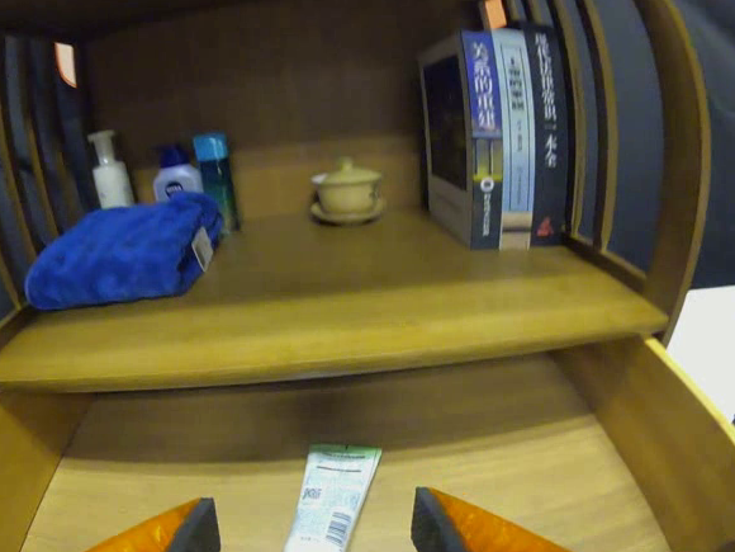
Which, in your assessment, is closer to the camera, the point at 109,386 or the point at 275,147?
the point at 109,386

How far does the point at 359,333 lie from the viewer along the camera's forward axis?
0.891 ft

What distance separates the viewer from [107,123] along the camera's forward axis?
0.446m

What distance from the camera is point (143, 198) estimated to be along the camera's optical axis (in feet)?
1.675

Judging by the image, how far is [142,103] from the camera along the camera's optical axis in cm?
44.6

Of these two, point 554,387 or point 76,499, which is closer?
point 76,499

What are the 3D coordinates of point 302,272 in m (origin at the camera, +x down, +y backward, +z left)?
(-0.005, -0.369, 0.058)

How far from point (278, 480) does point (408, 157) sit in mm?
472

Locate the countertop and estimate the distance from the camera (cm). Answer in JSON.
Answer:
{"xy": [326, 310], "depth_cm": 30.1}

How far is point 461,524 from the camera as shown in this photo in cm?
10.6

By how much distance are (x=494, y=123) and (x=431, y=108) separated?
0.129 meters

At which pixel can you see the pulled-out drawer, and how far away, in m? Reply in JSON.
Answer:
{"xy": [631, 424], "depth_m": 0.272}

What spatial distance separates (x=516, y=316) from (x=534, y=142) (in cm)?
19.6

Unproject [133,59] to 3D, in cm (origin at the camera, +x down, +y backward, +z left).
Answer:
(-34.7, -41.1, 28.4)

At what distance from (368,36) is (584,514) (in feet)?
2.039

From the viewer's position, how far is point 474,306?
298 mm

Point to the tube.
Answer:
(326, 520)

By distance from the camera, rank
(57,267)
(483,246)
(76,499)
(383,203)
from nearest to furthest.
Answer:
(76,499)
(57,267)
(483,246)
(383,203)

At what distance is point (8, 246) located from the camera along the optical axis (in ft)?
0.894

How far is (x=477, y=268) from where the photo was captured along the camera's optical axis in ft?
1.181
